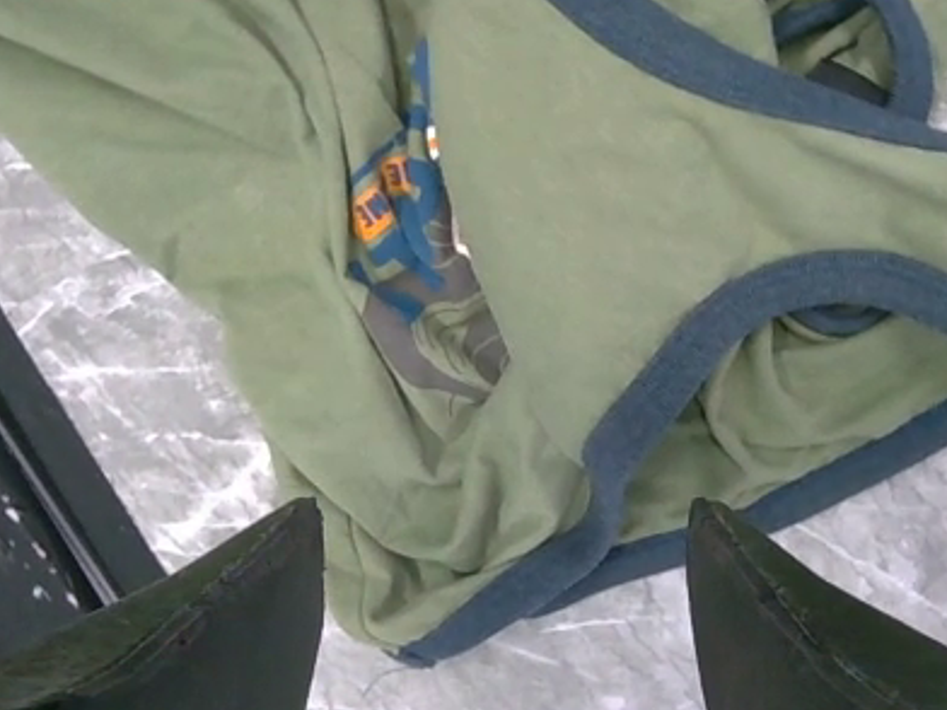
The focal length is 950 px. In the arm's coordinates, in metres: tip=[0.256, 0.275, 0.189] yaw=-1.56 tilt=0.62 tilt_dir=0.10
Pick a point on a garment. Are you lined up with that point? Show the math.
Garment: pixel (573, 220)
Where the gripper would land if lowered straight down: (547, 357)
Offset right in the image ≈ 0.007 m
Offset up in the image ≈ 0.038 m
Image right, in the arm's axes = (cos(yaw), sin(yaw)) = (cos(-1.56), sin(-1.56)) = (0.011, -1.000)
Image up, in the arm's axes = (-sin(yaw), cos(yaw)) = (1.000, 0.011)
Move = offset right × image right + offset up × image up = 0.007 × (0.011, -1.000) + 0.038 × (1.000, 0.011) = (0.038, -0.007) m
Goal = tip + move = (0.256, 0.275) + (0.038, -0.007) = (0.294, 0.268) m
Length of the move = √(0.038² + (-0.007)²) = 0.039 m
Lined up (within 0.02 m)? 0.039 ≥ 0.02, so no
